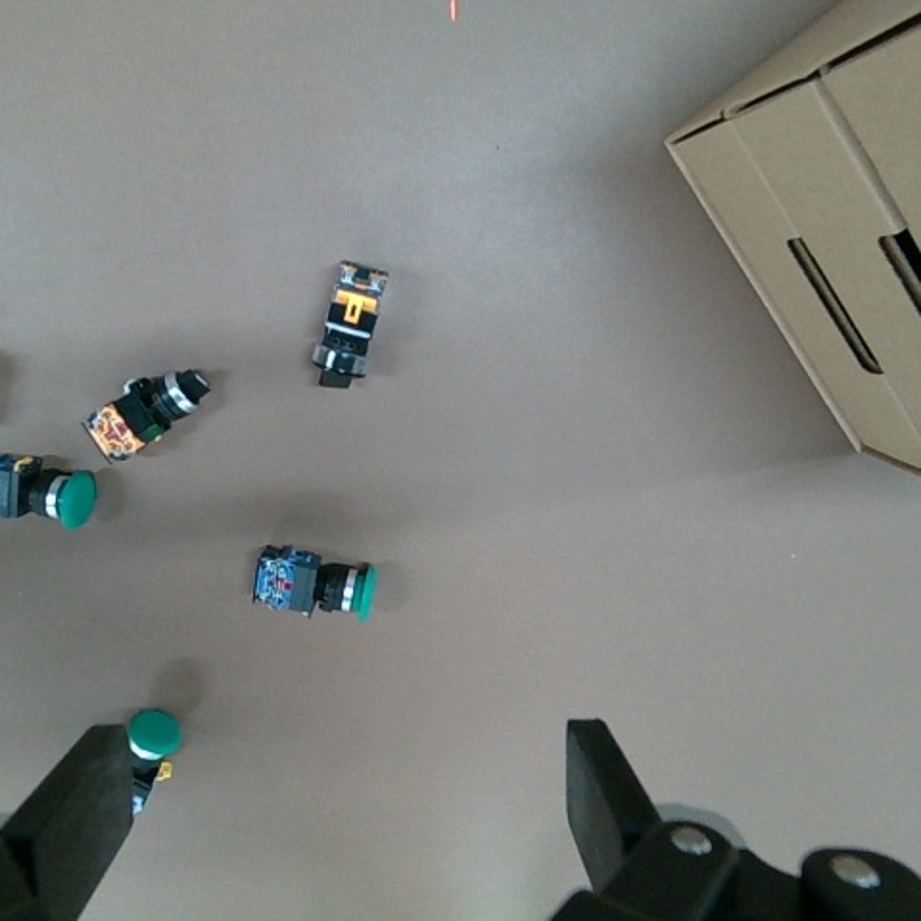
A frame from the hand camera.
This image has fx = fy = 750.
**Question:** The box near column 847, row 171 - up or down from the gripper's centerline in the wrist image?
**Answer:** Up.

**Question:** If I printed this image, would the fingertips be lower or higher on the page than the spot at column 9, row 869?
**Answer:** Higher.

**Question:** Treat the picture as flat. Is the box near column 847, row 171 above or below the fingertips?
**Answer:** Above.

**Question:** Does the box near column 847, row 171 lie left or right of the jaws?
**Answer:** Right.

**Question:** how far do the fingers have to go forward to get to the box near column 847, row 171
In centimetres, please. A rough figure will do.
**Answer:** 15 cm.

